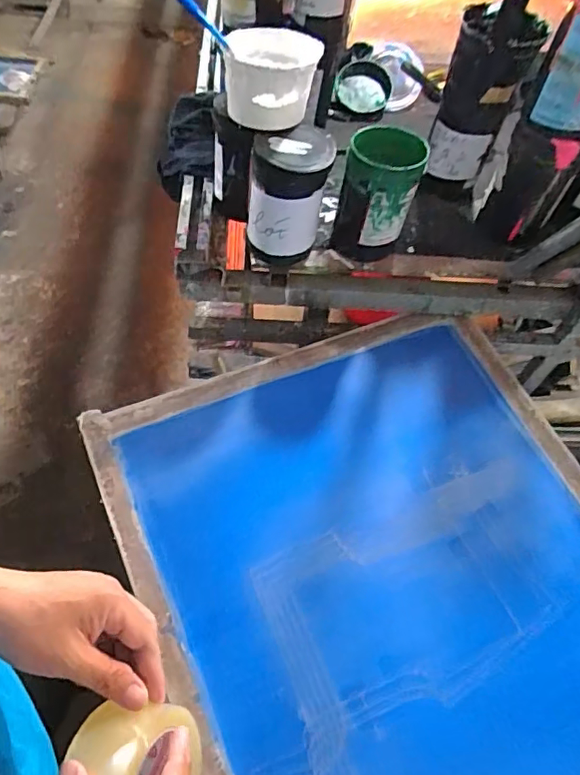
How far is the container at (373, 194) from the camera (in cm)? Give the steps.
Edges: (393, 126), (366, 263)
Real size ~ 20.7 cm
Size in pixels = sqrt((393 - 366)**2 + (263 - 126)**2) = 140 px
Focal length ~ 520 px
Distance = focal length * real size / size in pixels = 520 * 20.7 / 140 = 76.9 cm
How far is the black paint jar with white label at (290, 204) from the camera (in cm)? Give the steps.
Edges: (304, 125), (269, 266)
Real size ~ 21.3 cm
Size in pixels = sqrt((304 - 269)**2 + (266 - 125)**2) = 145 px
Distance = focal length * real size / size in pixels = 520 * 21.3 / 145 = 76.4 cm
